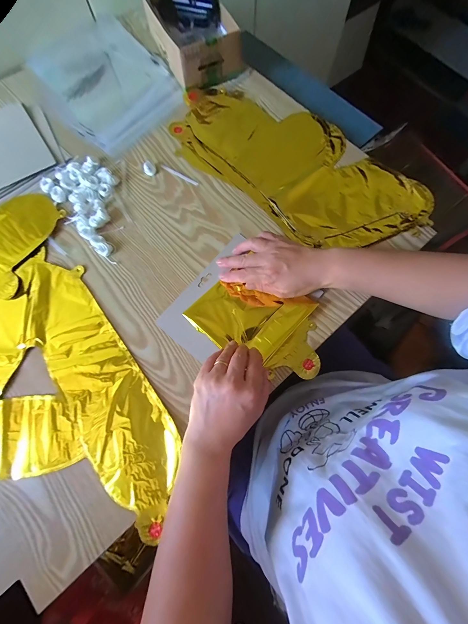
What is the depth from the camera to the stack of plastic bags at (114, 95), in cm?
52.1
